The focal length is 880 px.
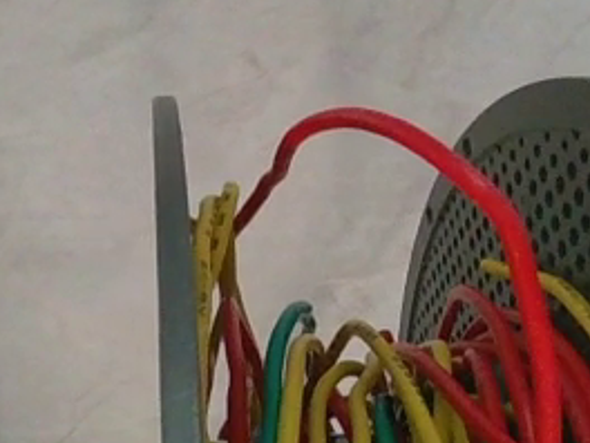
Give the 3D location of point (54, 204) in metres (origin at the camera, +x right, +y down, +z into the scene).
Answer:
(-0.098, -0.007, 0.351)

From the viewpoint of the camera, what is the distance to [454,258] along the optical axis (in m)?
0.192

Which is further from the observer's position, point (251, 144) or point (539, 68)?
point (539, 68)

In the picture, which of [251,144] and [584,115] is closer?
[584,115]

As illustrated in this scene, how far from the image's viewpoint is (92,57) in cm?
38.2

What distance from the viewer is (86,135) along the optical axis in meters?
0.365

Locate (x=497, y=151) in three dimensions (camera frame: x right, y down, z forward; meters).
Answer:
(0.038, -0.013, 0.173)

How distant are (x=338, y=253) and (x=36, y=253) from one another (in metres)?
0.120

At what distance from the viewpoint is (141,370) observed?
0.325 m

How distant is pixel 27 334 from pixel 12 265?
30mm

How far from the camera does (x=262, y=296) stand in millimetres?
341

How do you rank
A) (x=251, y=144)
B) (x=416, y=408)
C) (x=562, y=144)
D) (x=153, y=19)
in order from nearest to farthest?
1. (x=416, y=408)
2. (x=562, y=144)
3. (x=251, y=144)
4. (x=153, y=19)

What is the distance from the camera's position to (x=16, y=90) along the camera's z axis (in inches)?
14.66

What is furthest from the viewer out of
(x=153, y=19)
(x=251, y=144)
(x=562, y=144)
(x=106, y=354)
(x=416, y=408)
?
(x=153, y=19)

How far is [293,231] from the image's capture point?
0.354m

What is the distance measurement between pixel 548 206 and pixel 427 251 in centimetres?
5.9

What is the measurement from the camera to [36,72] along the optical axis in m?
0.376

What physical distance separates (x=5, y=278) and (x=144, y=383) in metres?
0.070

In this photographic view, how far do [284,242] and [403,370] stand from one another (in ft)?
0.720

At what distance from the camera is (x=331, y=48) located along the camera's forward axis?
39.2 cm

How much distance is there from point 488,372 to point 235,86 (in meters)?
0.266

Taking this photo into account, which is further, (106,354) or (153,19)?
(153,19)

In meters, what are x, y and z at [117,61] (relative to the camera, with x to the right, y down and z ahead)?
(-0.078, -0.070, 0.382)
